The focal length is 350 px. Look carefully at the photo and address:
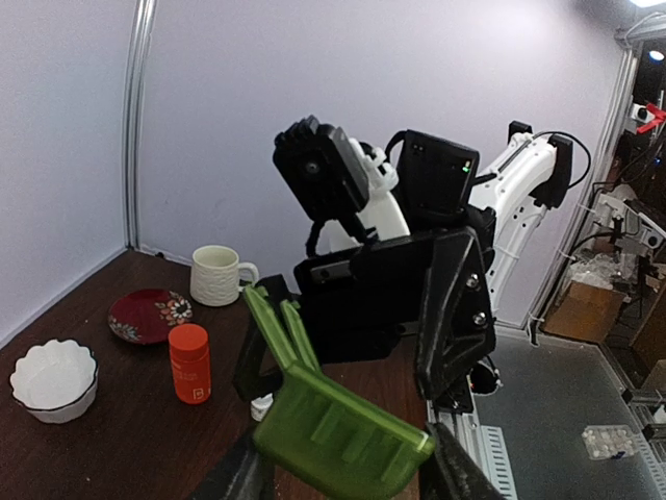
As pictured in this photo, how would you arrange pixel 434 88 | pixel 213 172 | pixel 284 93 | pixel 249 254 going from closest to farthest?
pixel 434 88 → pixel 284 93 → pixel 213 172 → pixel 249 254

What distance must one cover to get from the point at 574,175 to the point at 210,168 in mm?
781

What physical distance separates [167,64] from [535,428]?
40.12 inches

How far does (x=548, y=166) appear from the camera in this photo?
382mm

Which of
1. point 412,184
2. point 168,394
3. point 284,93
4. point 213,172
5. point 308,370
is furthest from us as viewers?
point 213,172

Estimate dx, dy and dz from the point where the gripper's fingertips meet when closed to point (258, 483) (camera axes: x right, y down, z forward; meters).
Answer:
(-0.019, -0.006, -0.031)

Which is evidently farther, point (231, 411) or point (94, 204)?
point (94, 204)

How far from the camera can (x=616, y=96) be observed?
1.708ft

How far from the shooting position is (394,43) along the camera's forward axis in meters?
0.563

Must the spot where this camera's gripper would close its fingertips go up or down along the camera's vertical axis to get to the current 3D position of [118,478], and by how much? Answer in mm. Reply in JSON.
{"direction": "down", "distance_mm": 202}

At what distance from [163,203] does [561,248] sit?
3.043 ft

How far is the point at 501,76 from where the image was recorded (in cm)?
55.9

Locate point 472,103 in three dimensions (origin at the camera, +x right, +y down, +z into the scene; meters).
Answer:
(0.248, -0.297, 0.590)

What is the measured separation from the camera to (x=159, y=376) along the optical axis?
456 millimetres

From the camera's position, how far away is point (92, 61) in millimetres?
489

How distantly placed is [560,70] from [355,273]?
65.8 centimetres

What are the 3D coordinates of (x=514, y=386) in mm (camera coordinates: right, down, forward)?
(328, 241, 585)

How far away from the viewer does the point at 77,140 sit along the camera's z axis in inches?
20.76

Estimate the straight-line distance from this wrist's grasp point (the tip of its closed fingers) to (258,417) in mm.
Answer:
390

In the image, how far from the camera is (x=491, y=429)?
1.591ft

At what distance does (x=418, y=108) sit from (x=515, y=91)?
0.198 metres

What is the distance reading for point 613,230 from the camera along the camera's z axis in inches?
24.73

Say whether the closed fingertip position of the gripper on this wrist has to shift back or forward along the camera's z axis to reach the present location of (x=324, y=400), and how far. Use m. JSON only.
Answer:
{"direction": "back", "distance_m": 0.018}

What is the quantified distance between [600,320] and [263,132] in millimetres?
928

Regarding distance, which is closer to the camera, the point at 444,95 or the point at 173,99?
the point at 444,95

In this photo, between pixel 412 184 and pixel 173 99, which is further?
pixel 173 99

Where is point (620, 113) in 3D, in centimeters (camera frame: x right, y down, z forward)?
(57.7, -30.5, 52.5)
